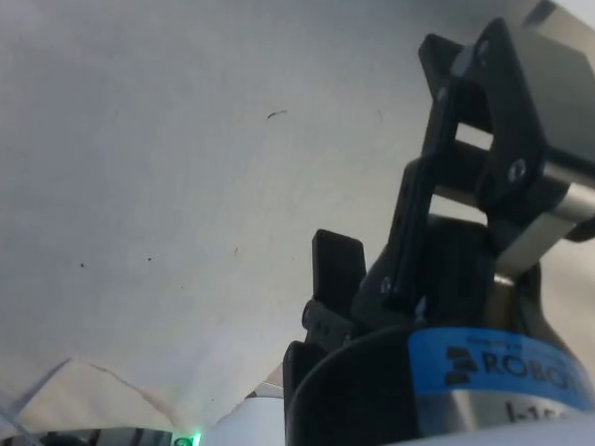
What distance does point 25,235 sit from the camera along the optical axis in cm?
54.6

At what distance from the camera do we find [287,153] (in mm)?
511

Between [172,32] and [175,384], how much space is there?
0.328 meters

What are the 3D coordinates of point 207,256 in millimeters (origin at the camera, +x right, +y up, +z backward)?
(-78, -29, -556)

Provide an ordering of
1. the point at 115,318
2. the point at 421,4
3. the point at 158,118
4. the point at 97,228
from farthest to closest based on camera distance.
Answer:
the point at 115,318 → the point at 97,228 → the point at 158,118 → the point at 421,4

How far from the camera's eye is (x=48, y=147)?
20.01 inches

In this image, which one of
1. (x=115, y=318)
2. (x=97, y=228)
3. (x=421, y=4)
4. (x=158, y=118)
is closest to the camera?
(x=421, y=4)

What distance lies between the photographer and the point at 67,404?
2.050 ft

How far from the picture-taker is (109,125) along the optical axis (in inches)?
19.68

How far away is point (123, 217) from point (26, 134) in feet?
0.318

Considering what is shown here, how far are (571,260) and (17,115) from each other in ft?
1.543

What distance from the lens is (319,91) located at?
0.487 meters

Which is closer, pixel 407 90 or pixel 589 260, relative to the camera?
pixel 407 90

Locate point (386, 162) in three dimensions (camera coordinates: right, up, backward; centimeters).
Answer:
(7.1, 4.9, -51.5)

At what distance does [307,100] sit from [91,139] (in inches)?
6.73

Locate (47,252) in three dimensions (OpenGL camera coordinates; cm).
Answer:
(-21.4, -2.5, -55.4)

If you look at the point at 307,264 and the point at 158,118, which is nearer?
the point at 158,118

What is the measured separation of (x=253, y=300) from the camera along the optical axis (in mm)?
577

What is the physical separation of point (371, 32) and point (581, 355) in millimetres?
369

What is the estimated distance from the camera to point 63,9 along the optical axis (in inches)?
18.05

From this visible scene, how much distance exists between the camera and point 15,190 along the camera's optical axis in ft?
1.726

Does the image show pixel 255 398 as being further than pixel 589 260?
Yes

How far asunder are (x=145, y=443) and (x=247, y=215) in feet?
0.944
